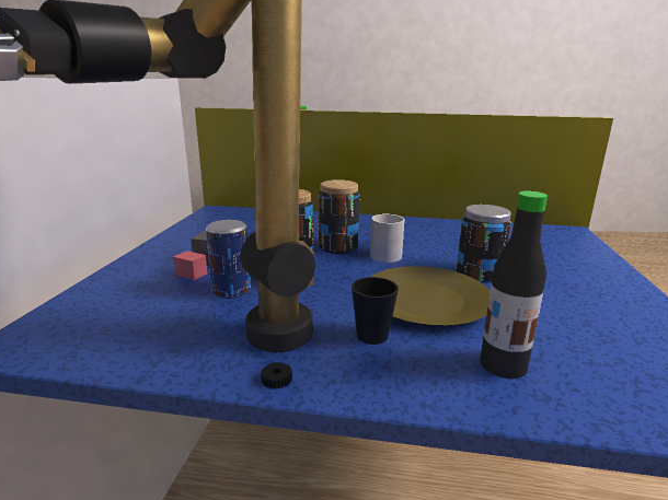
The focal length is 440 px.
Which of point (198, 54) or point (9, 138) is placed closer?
point (198, 54)

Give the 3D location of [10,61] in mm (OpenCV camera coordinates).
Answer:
(-262, -152, 361)

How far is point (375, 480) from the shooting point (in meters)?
1.33

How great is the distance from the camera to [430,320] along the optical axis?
2.190 ft

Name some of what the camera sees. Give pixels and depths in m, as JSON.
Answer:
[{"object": "gear", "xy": [276, 375], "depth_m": 0.539}, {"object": "mug", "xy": [387, 237], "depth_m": 0.888}, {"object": "jar", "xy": [482, 240], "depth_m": 0.786}, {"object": "can", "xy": [227, 258], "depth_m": 0.722}]

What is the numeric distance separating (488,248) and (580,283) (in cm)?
19.6

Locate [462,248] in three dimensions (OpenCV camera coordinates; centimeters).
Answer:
(24.1, -0.2, 82.2)

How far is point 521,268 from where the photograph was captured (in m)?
0.51

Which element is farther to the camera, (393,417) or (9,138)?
(9,138)

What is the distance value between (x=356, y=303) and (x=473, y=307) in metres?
0.22

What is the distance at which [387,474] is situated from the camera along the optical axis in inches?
53.39

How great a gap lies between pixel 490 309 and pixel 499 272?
0.05 m

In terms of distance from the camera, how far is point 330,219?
0.92 meters

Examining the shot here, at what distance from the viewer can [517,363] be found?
0.55 metres

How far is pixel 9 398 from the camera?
740mm

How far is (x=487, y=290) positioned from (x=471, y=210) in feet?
0.49

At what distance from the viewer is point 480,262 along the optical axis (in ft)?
2.63

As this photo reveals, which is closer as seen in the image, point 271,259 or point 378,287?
point 271,259
